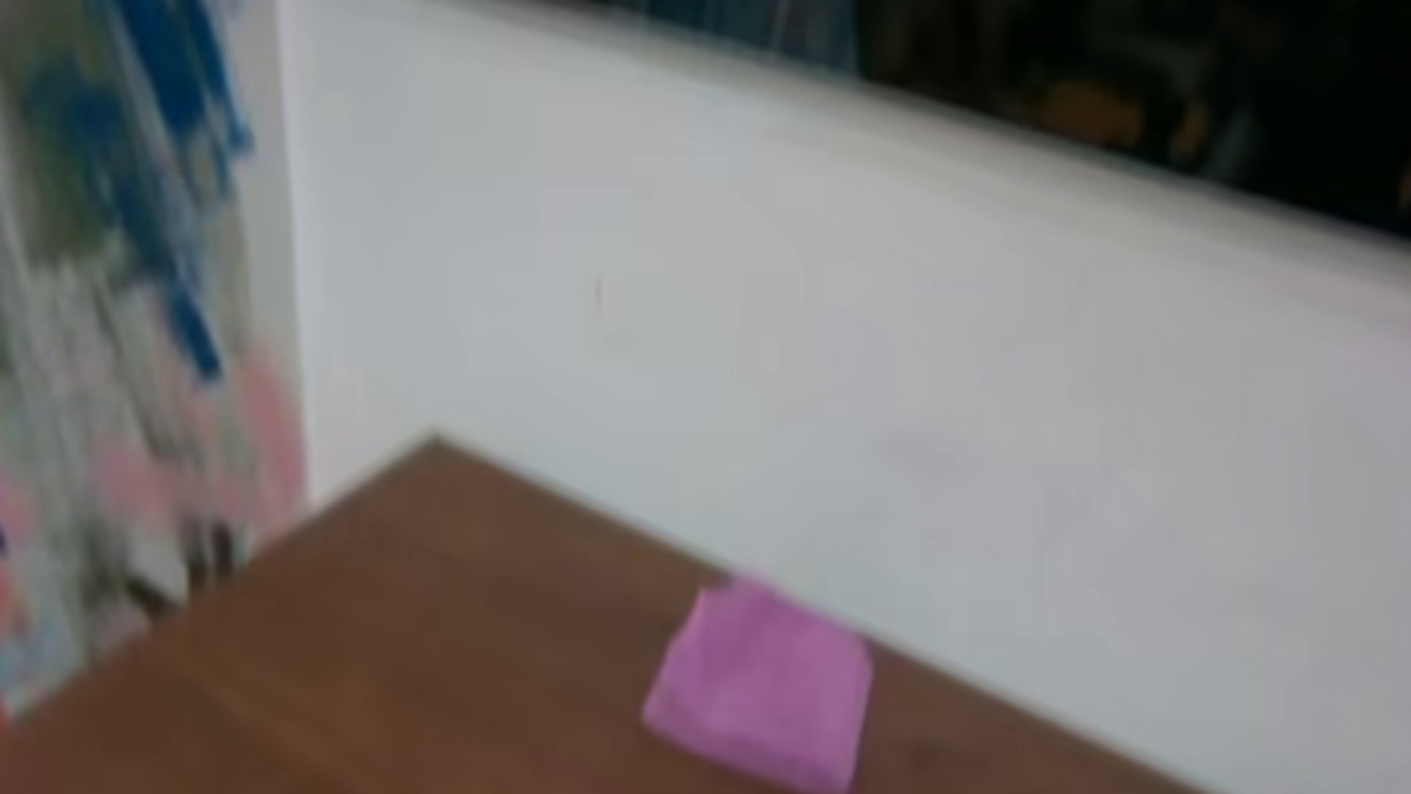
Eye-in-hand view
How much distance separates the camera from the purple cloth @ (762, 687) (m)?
~0.716 metres.

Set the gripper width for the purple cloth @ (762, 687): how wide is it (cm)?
~14.8 centimetres.

